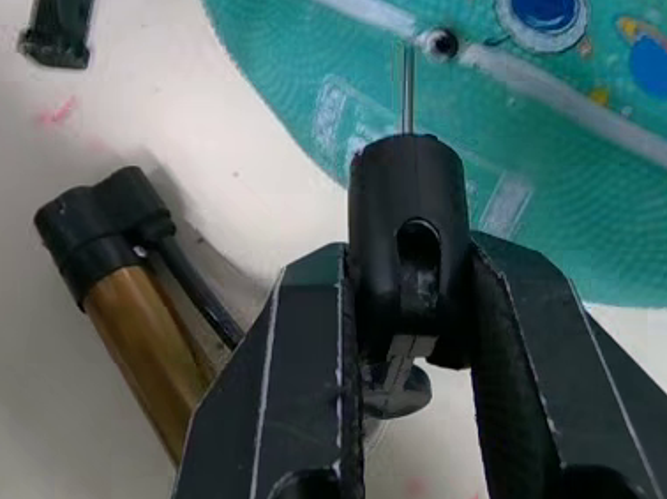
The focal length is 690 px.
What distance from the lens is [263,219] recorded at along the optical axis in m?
0.268

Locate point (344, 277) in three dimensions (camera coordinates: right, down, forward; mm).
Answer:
(1, 3, 89)

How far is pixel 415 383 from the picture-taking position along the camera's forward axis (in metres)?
0.105

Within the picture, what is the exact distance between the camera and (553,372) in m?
0.067

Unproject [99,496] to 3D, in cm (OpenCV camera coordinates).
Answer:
(-8.9, 9.4, 26.6)

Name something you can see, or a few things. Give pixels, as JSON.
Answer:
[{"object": "thin metal needle", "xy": [408, 96]}]

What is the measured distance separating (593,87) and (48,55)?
0.118m

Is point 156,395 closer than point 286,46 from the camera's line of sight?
No

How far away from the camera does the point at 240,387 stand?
0.227 feet

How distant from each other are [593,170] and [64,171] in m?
0.231

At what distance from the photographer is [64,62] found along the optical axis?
15.6cm

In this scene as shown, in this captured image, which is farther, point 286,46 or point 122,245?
point 122,245

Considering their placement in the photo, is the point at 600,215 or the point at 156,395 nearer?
the point at 600,215

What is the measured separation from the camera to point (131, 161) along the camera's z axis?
288 mm

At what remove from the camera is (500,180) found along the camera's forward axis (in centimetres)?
15.2

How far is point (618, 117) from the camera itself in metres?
0.137

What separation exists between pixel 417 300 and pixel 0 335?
0.835ft

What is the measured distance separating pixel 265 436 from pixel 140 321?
191 mm
